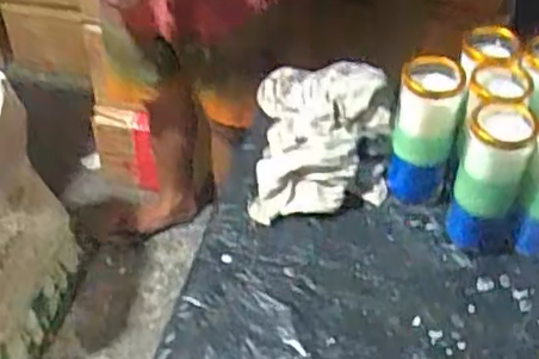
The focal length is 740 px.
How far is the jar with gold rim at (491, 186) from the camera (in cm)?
84.5
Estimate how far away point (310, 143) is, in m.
0.92
